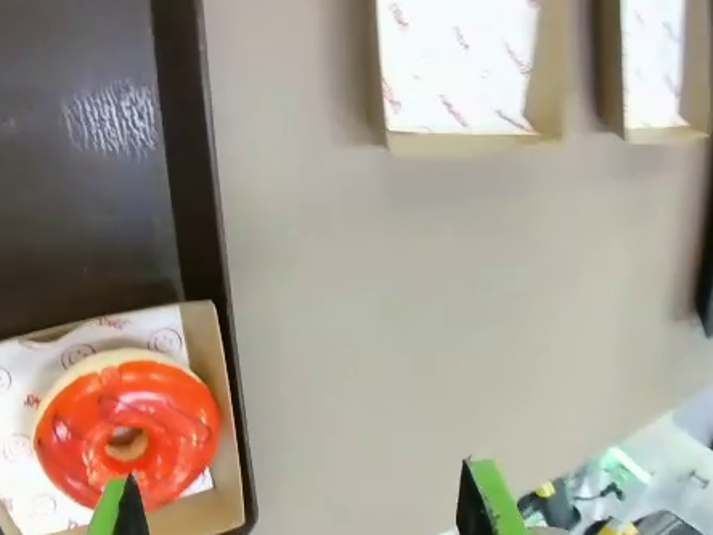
Relative to the camera, the surface at (185, 212) sits at a depth of 271 millimeters.
Relative to the camera, the surface at (264, 474) sits at a depth of 350 millimeters.
From where the picture was taken, the surface at (349, 257) is about 330 millimeters away.
Looking through the camera, the boxed red donut at (126, 428) is about 260 millimeters away.
The scene depth at the surface at (299, 241) is 313 millimeters.
The surface at (421, 298) is at a depth of 364 millimeters.
The z-distance from the camera to the surface at (665, 196) is 465 millimeters.
